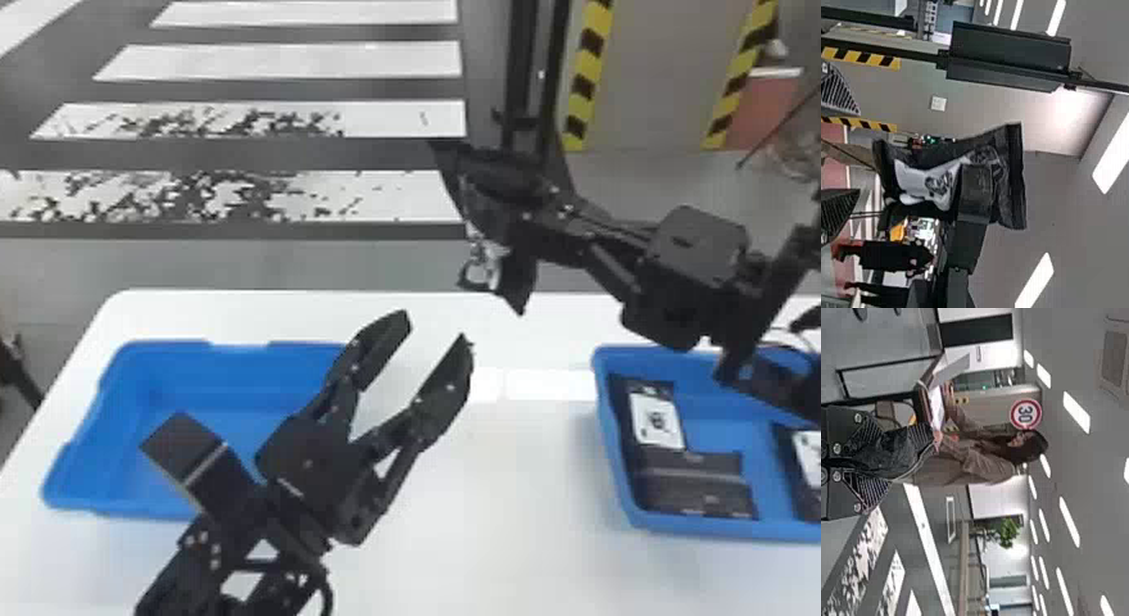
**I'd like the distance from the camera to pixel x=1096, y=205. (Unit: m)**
2.63 metres

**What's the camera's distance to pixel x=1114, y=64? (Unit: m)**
2.68 metres

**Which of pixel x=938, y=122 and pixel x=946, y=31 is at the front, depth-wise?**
pixel x=938, y=122

